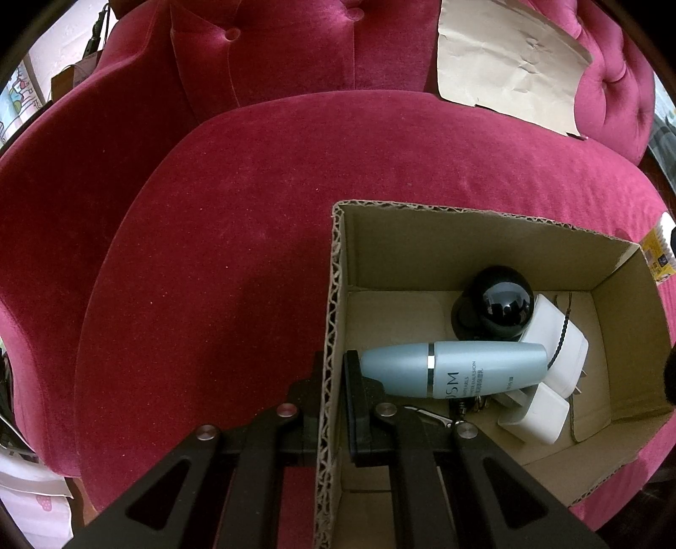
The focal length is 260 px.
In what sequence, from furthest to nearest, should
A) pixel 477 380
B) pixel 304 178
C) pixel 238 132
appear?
pixel 238 132, pixel 304 178, pixel 477 380

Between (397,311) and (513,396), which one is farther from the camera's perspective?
(397,311)

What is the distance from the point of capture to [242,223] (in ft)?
0.607

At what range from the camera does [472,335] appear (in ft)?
0.373

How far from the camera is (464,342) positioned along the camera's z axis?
0.333 ft

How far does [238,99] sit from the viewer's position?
0.315 metres

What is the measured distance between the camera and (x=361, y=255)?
0.392 ft

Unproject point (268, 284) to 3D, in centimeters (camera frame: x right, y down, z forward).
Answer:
(-4.1, -0.5, 15.9)

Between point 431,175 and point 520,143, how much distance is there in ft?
0.548

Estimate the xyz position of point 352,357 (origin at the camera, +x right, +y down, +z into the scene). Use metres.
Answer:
(0.007, 0.027, 0.104)

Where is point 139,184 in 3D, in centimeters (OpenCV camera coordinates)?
(-24.5, -13.5, 23.9)

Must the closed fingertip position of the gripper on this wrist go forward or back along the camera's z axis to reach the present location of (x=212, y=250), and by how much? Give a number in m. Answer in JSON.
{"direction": "forward", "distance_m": 0.046}

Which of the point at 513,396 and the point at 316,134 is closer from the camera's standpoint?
the point at 513,396

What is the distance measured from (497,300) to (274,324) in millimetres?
118

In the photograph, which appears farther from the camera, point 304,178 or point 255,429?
point 304,178

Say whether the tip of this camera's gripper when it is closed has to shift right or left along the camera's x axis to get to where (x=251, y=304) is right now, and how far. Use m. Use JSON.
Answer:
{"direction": "left", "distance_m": 0.050}

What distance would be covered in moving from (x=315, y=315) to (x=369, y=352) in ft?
0.149

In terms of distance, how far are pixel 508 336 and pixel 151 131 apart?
43.2 cm

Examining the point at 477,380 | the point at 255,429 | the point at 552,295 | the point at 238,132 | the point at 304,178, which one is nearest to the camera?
the point at 255,429

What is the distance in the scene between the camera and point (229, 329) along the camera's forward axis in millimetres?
147

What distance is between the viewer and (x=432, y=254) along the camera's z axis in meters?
0.114

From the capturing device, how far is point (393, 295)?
0.146m

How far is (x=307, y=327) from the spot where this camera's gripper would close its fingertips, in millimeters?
25

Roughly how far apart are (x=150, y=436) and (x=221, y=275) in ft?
0.402

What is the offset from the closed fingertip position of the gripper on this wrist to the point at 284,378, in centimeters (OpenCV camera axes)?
(-2.6, 1.1, 0.1)

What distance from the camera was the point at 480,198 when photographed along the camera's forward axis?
180 millimetres

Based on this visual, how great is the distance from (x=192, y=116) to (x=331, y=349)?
45.8 cm
